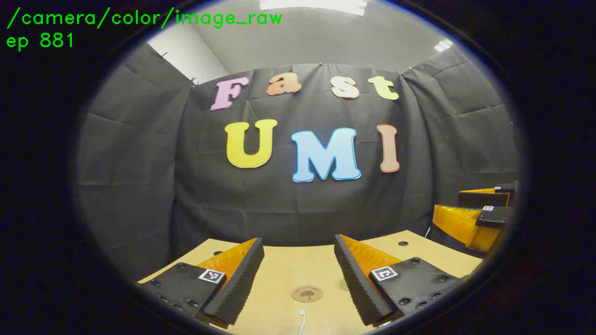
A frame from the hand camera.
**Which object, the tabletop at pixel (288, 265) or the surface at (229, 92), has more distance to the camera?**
the surface at (229, 92)

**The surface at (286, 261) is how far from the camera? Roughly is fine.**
52 cm

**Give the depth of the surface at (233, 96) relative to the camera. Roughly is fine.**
76 cm

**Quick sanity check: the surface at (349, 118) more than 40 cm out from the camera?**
yes

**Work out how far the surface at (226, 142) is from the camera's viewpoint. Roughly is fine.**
74 cm

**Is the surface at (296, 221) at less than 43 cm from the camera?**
no

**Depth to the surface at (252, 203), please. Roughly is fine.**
72 cm

